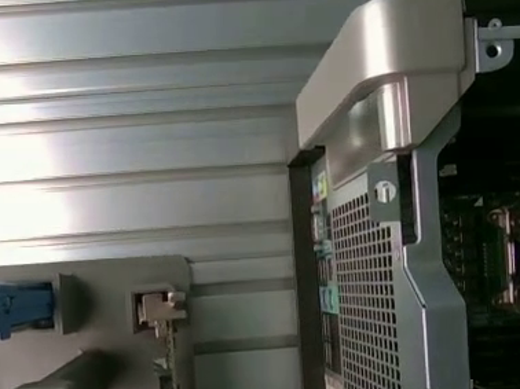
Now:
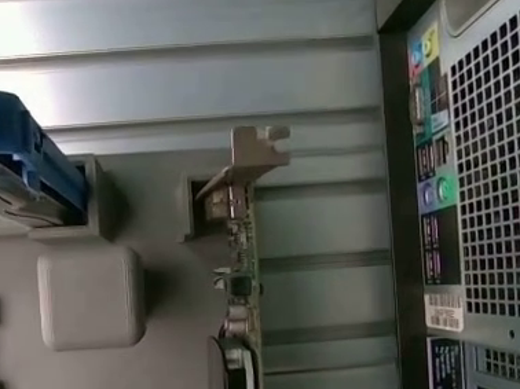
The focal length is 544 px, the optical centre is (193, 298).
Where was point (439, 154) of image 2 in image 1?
[329, 271]
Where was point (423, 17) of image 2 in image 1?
[319, 160]
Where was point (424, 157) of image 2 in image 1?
[322, 268]
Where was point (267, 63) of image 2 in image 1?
[202, 186]
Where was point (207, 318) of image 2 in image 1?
out of view
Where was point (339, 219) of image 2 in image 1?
[259, 311]
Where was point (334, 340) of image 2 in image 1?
out of view
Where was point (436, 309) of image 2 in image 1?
out of view
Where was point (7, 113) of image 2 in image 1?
out of view
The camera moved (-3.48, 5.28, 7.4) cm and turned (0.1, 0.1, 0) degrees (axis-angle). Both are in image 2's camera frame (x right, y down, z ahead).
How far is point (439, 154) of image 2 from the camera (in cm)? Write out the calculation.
Same point in image 1: (329, 271)
Lens distortion: small
With the camera's turn undone = (329, 271) rotated by (-0.1, -0.1, 0) degrees = (328, 272)
Parallax in y = 272 - 154 = 118 px
Pixels from centre = 272 - 298 = -26 px
Depth = (focal length × move down - pixels from centre × move ahead) / parallax = (544 × 5.28 - (-26) × 7.4) / 118 = (2872.32 - (-192.4)) / 118 = 3064.72 / 118 = 26.0 cm
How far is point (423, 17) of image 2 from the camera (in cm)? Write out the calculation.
Same point in image 1: (319, 160)
Lens distortion: small
With the camera's turn undone = (319, 160) rotated by (-0.1, -0.1, 0) degrees = (318, 161)
Parallax in y = 161 - 17 = 144 px
Pixels from centre = 161 - 298 = -137 px
Depth = (focal length × move down - pixels from centre × move ahead) / parallax = (544 × 5.28 - (-137) × 7.4) / 144 = (2872.32 - (-1013.8)) / 144 = 3886.12 / 144 = 27.0 cm
